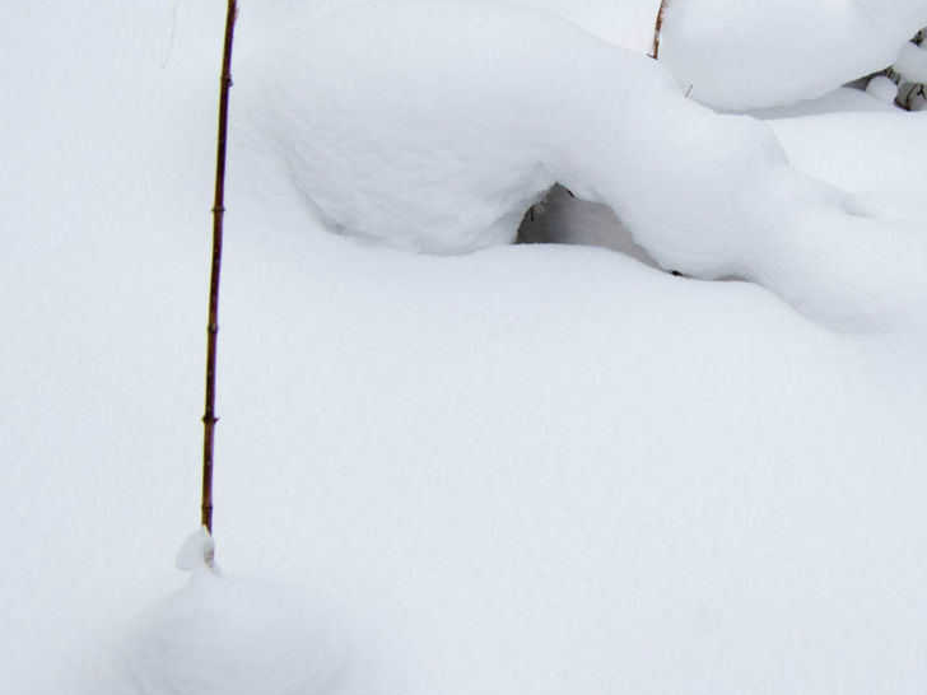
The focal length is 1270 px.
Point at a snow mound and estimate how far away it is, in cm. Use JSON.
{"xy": [522, 131], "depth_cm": 116.7}
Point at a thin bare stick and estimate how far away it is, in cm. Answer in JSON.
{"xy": [214, 278], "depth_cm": 80.6}
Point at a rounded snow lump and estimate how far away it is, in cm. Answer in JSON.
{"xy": [805, 9], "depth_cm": 137.8}
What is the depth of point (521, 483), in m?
1.049
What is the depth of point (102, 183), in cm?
123.2
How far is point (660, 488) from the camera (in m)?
1.050
